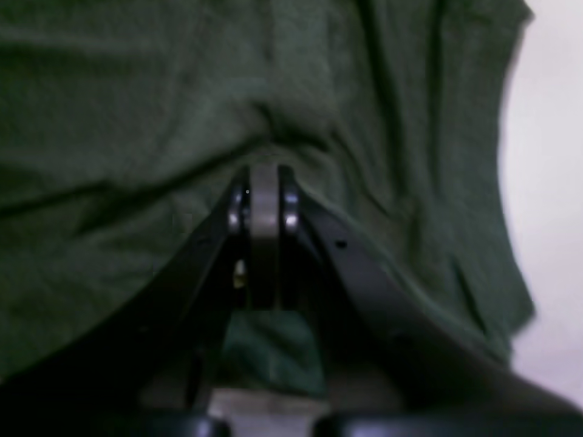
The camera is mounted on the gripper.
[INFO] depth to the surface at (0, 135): 16 centimeters
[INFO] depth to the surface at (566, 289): 18 centimeters
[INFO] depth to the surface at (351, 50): 16 centimeters
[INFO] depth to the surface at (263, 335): 16 centimeters
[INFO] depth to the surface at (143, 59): 16 centimeters
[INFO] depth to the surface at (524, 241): 17 centimeters
